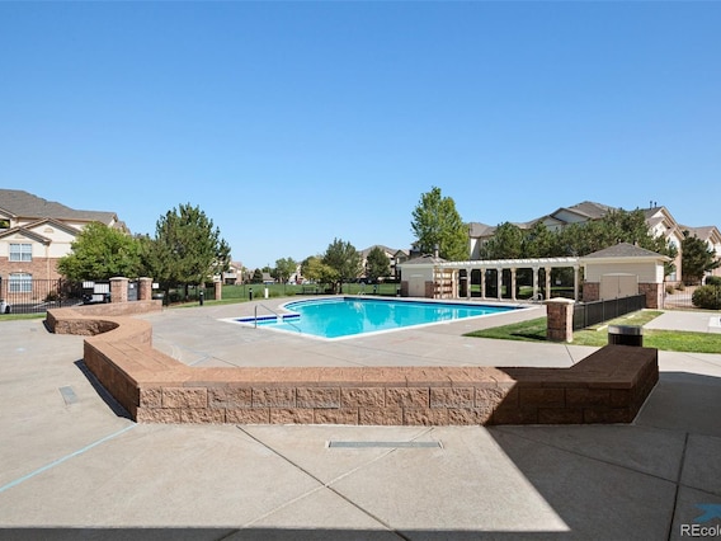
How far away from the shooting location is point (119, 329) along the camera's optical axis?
313 inches

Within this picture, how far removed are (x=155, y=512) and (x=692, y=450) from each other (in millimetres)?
4635

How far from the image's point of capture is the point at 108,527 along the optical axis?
94.1 inches

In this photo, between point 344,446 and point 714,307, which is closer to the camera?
point 344,446

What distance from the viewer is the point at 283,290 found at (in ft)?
132

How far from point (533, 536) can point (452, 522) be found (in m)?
0.49

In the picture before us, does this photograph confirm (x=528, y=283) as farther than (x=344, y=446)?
Yes

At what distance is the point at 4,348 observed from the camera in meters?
9.01

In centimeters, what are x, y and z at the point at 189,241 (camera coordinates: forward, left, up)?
(2609, 1202, 199)

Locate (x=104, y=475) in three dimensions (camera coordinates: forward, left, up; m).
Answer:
(3.10, 2.14, -1.72)

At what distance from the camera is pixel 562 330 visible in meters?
10.6

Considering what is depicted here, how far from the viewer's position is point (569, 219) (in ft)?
149

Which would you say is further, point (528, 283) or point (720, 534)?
point (528, 283)

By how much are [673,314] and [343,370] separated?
21.0m

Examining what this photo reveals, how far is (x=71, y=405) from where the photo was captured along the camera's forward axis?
16.1ft

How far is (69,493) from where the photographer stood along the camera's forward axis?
2.83m

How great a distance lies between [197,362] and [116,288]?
52.6ft

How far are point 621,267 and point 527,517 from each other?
2541 centimetres

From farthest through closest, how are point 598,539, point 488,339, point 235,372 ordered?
point 488,339
point 235,372
point 598,539

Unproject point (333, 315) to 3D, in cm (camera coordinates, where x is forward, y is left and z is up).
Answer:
(2439, 180, -297)

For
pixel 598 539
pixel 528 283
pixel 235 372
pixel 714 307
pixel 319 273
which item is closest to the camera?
pixel 598 539

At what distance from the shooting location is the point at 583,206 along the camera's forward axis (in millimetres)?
47779

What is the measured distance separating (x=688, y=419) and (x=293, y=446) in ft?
14.8
